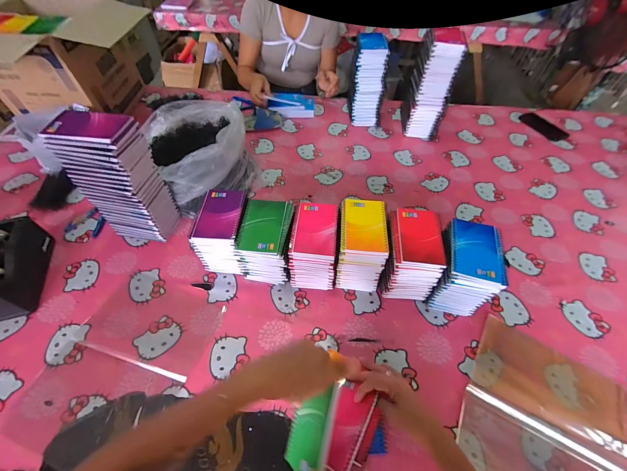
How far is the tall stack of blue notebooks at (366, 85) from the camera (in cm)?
96.1
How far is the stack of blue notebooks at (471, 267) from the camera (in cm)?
58.5
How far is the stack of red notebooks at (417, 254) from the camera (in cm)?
60.4
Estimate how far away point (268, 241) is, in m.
0.57
